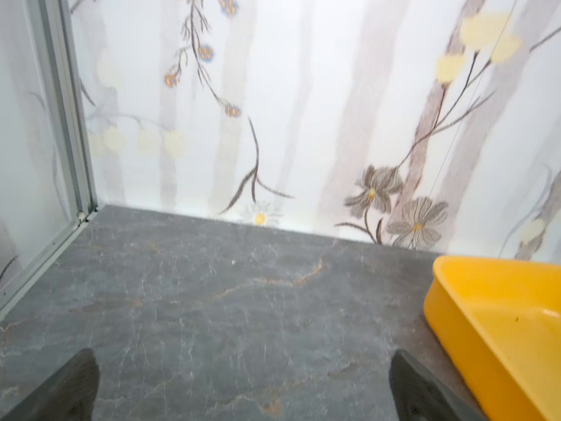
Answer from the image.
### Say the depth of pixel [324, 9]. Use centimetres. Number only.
37.9

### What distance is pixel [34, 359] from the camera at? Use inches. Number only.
9.2

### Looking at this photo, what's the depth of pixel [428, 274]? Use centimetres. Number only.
46.3

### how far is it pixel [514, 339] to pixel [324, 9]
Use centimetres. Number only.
44.3

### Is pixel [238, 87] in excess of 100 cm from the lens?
nope

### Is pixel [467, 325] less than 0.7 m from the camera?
yep

